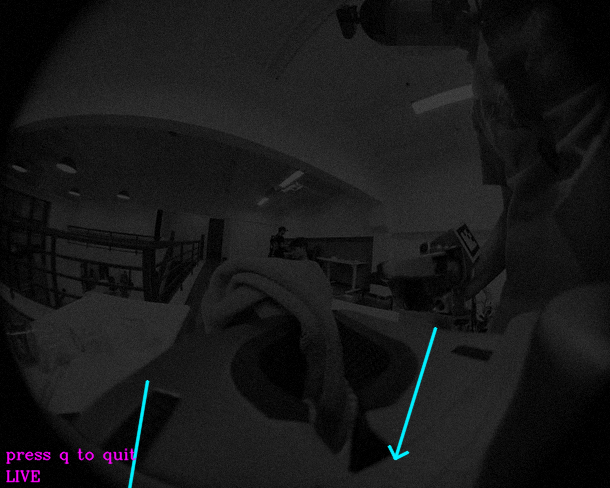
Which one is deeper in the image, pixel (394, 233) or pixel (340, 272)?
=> Pixel (340, 272).
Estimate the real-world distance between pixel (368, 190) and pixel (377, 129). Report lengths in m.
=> Roughly 1.19 meters.
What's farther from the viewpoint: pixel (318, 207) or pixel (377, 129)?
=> Pixel (318, 207).
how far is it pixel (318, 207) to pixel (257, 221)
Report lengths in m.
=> Roughly 2.54 meters.
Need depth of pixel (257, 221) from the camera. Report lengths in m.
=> Roughly 5.42 meters.
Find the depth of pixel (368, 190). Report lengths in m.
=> Roughly 2.50 meters.
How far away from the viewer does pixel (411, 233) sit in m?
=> Roughly 2.55 meters.
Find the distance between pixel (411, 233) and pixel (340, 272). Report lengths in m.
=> Roughly 2.14 meters.
